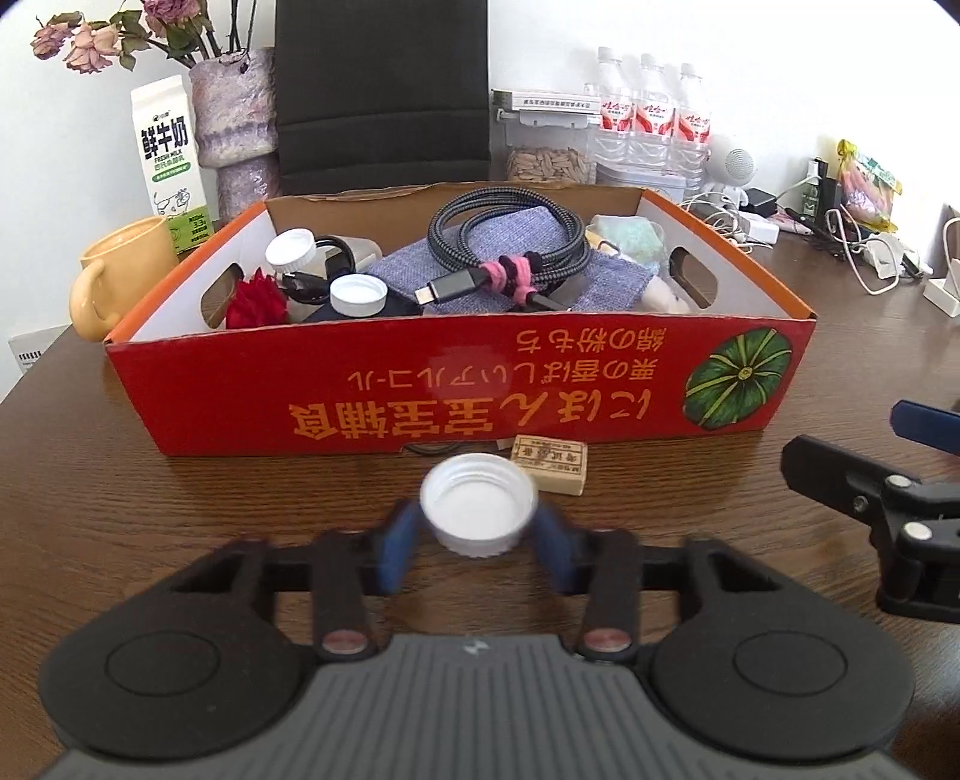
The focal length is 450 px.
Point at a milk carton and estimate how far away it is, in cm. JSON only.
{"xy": [161, 109], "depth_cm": 34.0}
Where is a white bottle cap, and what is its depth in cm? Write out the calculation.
Position in the image: (478, 502)
Opposite edges: (427, 475), (522, 529)
Size in the image = √((522 - 427)² + (529 - 475)²) = 109 px
Actual size ≈ 3.9 cm
Depth = focal length · actual size / size in the image = 450 · 3.9 / 109 = 16.1 cm
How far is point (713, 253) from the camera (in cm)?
24.6
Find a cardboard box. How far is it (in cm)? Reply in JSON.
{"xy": [365, 386], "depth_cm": 16.9}
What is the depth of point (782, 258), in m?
0.438
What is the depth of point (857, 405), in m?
0.225
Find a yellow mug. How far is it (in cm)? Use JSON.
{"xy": [125, 264], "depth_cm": 27.7}
